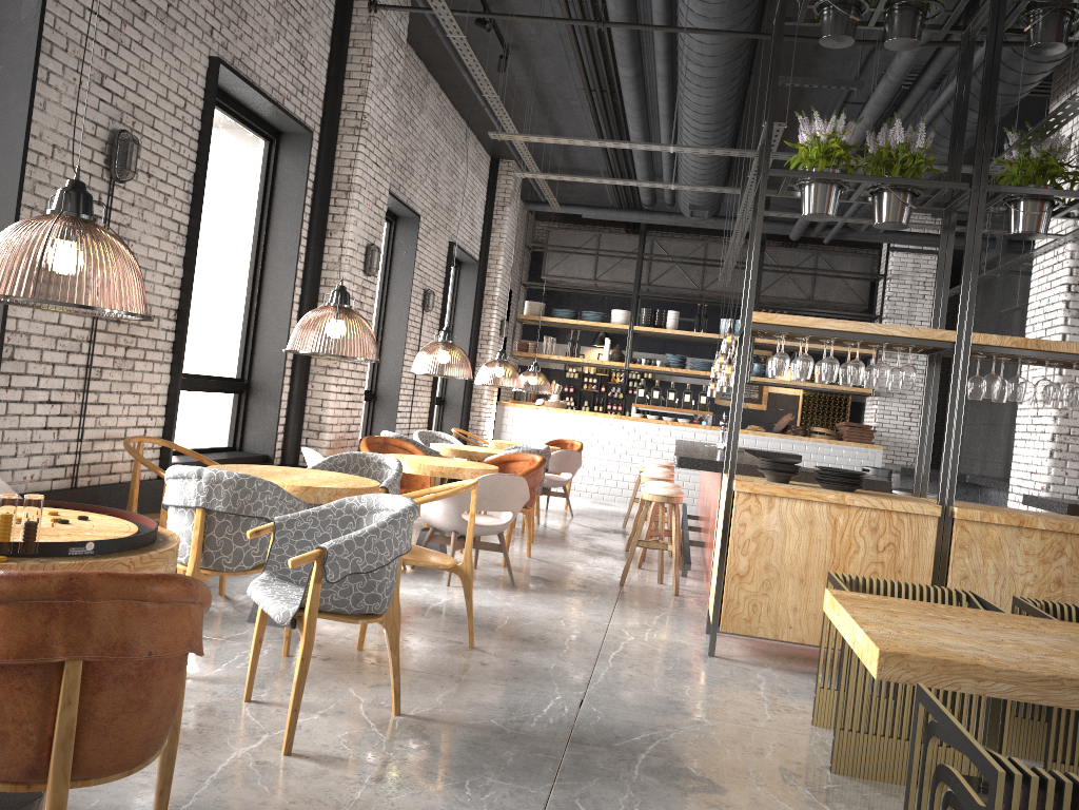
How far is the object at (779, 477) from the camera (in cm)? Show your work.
Edges: (759, 470), (798, 470)
Physical size ≈ 23.9 cm
Apparent size = 798 − 759 = 39 px
Focal length ≈ 930 px
Depth = focal length × physical size / apparent size = 930 × 23.9 / 39 = 569.9 cm
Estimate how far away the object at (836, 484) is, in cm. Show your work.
Edges: (815, 482), (862, 484)
Physical size ≈ 28.4 cm
Apparent size = √((862 − 815)² + (484 − 482)²) = 47 px
Depth = focal length × physical size / apparent size = 930 × 28.4 / 47 = 562.0 cm
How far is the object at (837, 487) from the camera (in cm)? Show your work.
Edges: (820, 486), (862, 486)
Physical size ≈ 25.0 cm
Apparent size = 862 − 820 = 42 px
Depth = focal length × physical size / apparent size = 930 × 25.0 / 42 = 553.6 cm
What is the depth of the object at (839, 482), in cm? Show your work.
Edges: (815, 482), (863, 484)
Physical size ≈ 28.4 cm
Apparent size = √((863 − 815)² + (484 − 482)²) = 48 px
Depth = focal length × physical size / apparent size = 930 × 28.4 / 48 = 550.2 cm
